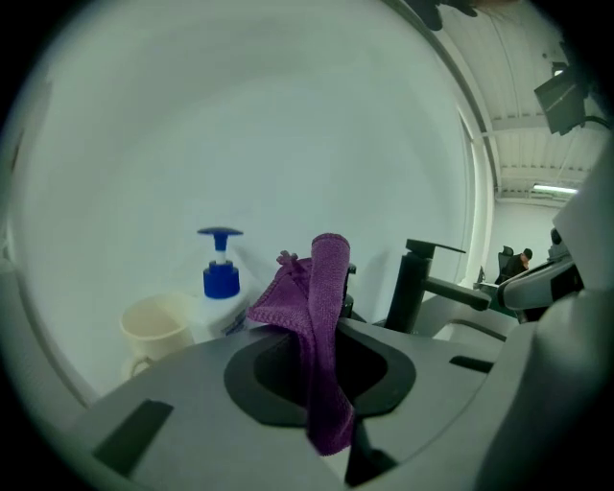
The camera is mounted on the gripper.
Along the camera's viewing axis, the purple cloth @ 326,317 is 0.081 meters out.
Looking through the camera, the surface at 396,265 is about 0.287 meters away.
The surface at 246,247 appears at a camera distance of 0.162 meters.
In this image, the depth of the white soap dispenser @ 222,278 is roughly 0.102 meters.
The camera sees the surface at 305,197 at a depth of 0.182 meters.
